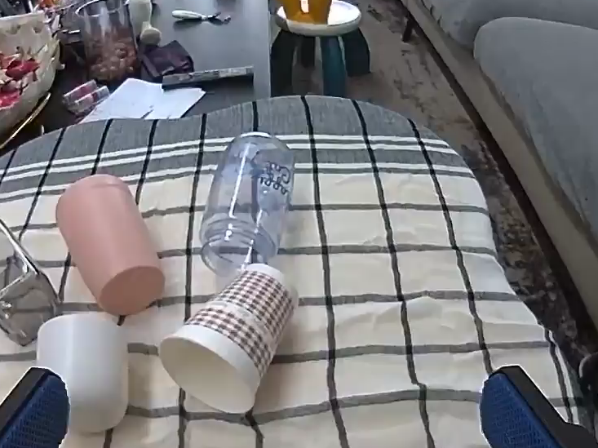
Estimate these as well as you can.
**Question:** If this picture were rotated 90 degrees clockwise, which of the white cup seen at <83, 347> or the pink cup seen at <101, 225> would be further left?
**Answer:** the white cup

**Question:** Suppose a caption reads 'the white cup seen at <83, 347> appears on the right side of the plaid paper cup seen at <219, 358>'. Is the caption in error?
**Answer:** yes

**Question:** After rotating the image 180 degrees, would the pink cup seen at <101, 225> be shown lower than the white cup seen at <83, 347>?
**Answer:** yes

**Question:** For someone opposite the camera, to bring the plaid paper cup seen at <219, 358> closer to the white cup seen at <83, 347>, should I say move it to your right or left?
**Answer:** right

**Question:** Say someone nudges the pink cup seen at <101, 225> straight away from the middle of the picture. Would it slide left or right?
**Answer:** left

